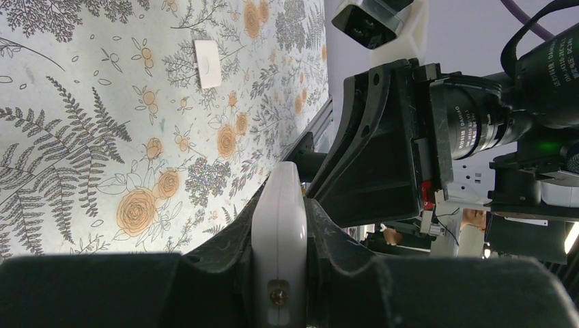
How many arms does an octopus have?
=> An octopus has eight arms.
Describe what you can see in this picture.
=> A white-tipped gripper finger is in front of a light surface printed with ferns and orange flowers, where a small whitish rectangular item lies, with black robotic equipment on the right and a cluttered background beyond.
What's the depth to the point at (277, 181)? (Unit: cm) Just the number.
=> 12
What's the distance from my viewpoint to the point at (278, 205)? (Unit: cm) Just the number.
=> 9
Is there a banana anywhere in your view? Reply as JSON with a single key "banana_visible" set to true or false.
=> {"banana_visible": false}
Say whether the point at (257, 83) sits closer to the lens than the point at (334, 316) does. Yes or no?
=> no
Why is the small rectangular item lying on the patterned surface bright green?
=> It isn't green; the small rectangular item is whitish.
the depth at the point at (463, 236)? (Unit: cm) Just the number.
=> 96
